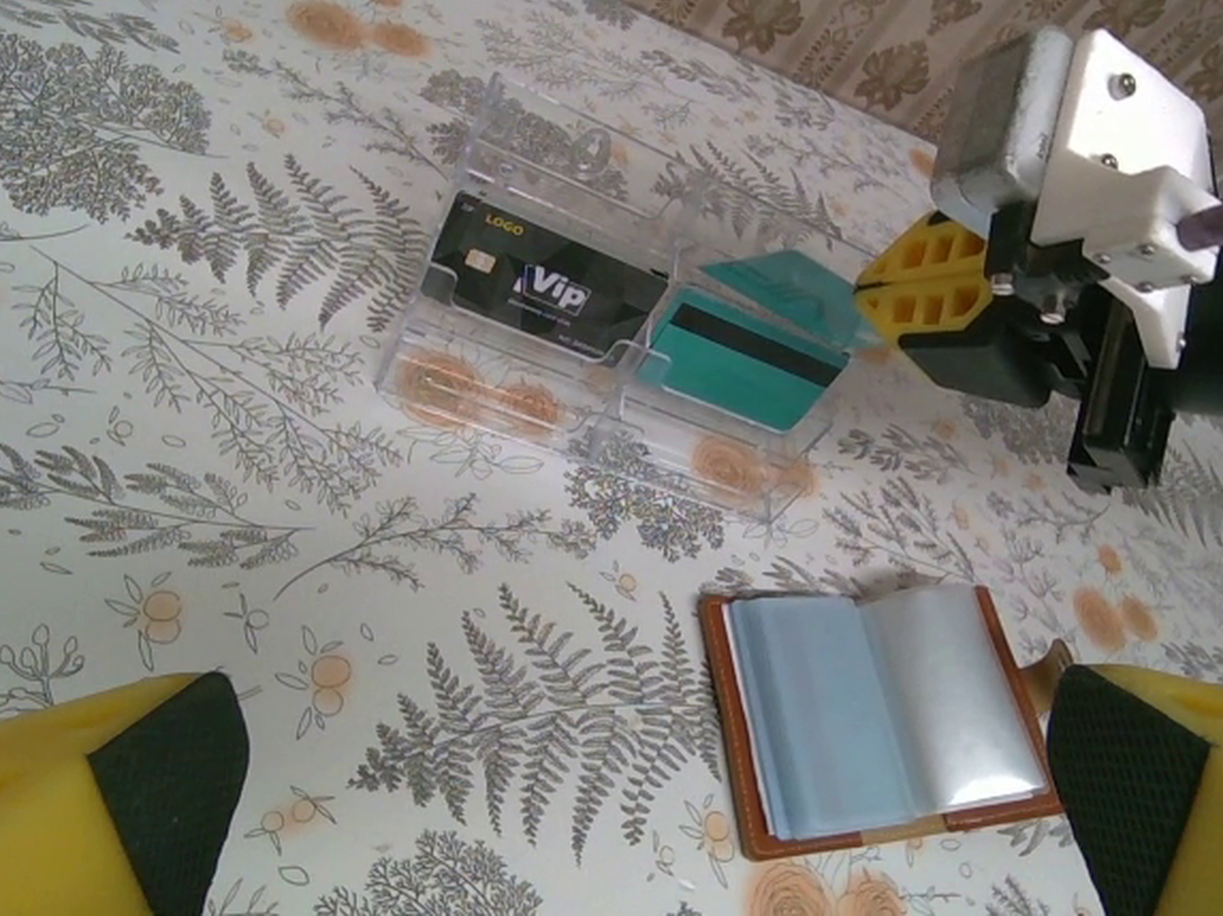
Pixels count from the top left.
approx. length of the black credit card at (543, 285) ... 0.092 m
sensor-to-black credit card at (543, 285) distance ... 0.350 m
the teal credit card at (733, 359) ↔ the black credit card at (543, 285) distance ... 0.092 m
